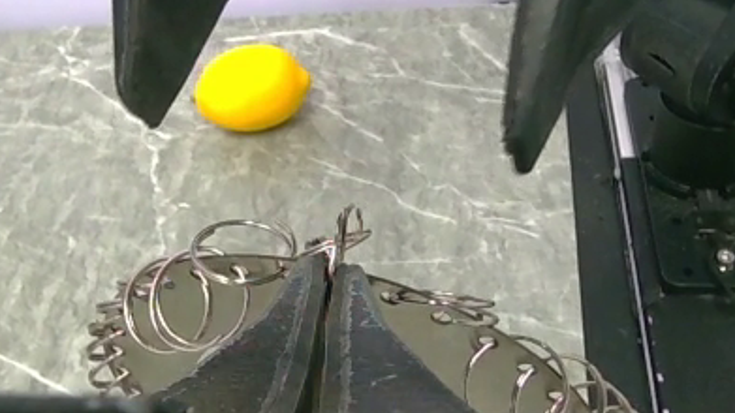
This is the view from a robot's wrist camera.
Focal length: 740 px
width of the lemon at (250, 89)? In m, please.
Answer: The lemon at (250, 89): about 0.087 meters.
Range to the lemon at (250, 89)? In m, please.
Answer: Somewhere near 0.560 meters.
